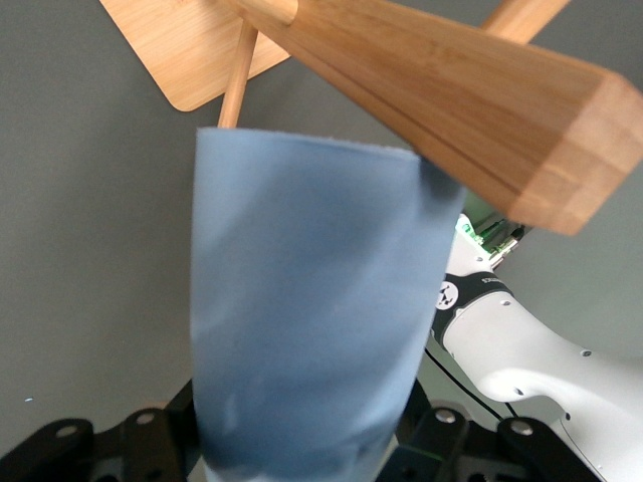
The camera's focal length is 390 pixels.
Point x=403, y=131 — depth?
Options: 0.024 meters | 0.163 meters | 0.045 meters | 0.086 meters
0.086 meters
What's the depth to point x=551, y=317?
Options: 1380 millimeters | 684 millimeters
684 millimeters
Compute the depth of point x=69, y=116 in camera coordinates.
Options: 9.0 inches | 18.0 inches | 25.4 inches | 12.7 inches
12.7 inches
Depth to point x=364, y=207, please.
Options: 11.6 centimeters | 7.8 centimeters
7.8 centimeters
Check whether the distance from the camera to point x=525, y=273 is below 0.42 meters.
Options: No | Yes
No
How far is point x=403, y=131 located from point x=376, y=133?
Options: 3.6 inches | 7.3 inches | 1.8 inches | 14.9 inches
14.9 inches
